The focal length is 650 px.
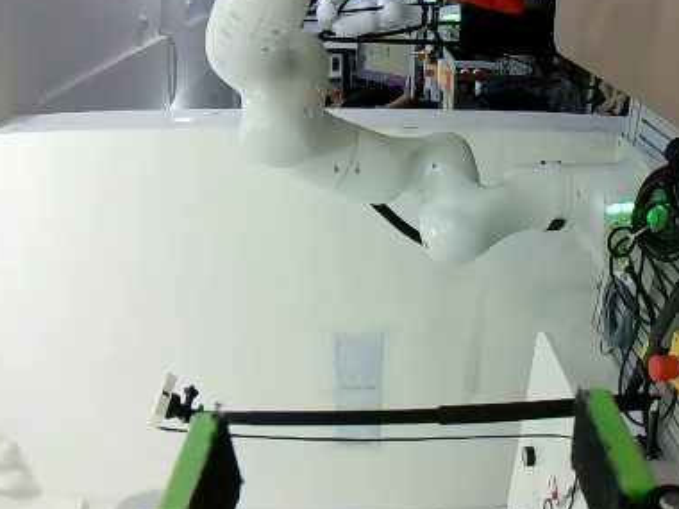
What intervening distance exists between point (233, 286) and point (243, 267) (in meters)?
0.083

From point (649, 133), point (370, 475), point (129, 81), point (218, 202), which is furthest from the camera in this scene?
point (129, 81)

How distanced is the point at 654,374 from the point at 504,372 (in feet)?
4.748

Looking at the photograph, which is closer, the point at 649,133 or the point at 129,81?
the point at 649,133

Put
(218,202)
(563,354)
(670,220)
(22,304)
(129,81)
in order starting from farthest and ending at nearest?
(129,81) > (22,304) > (218,202) > (563,354) > (670,220)

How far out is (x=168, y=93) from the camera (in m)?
4.061

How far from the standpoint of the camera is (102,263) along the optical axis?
2062 millimetres

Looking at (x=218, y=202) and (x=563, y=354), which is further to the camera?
(x=218, y=202)

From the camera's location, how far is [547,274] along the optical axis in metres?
2.002

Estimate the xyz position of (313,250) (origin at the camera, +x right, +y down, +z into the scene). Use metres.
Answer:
(-0.082, -0.011, 2.002)

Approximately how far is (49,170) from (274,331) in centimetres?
91.5

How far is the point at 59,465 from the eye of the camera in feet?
8.286

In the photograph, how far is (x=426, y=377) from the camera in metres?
2.203

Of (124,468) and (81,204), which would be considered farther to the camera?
(124,468)

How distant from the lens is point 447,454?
7.891 feet

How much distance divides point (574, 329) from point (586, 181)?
0.398 meters

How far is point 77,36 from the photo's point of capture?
105.24 inches

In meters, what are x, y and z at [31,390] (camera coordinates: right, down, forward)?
(-1.237, 0.546, 2.333)

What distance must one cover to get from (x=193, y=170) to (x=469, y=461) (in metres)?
1.516

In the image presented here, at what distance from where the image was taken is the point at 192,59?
174.39 inches

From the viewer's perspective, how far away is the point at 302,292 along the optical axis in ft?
6.778

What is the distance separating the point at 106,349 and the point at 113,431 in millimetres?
408

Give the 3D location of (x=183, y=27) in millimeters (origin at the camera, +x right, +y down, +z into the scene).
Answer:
(-1112, -1544, 4177)
